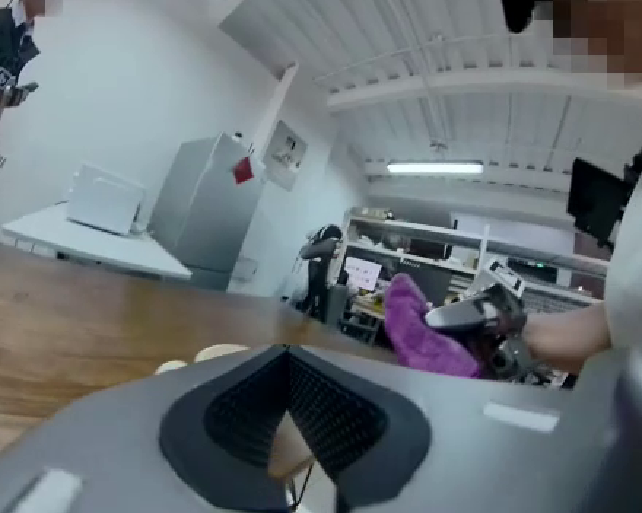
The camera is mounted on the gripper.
What depth would a depth sensor at the camera report for the spot at pixel [283, 242]? Roughly is fine. Reply in plain English.
Answer: Maybe 2.4 metres.
What's the distance from my viewpoint to the spot at pixel [240, 165]? Roughly is fine. Reply in plain English.
Answer: The spot at pixel [240, 165] sits about 1.3 metres away.
what depth is the spot at pixel [101, 88] at
Roughly is fine. Reply in plain English.
Answer: I'd estimate 0.8 metres.
Please report how much more distance separates the camera from the spot at pixel [397, 200] than from the spot at pixel [304, 212]. Roughly is fine. Reply in plain English.
Answer: About 1.3 metres.
Work out how far the spot at pixel [143, 212] is from the camera's viewpoint. Roughly is fine. Reply in plain English.
Answer: I'd say 1.3 metres.
At what distance from the camera does the spot at pixel [181, 188] appear? Roughly is fine. Reply in plain English.
Answer: Maybe 1.2 metres.
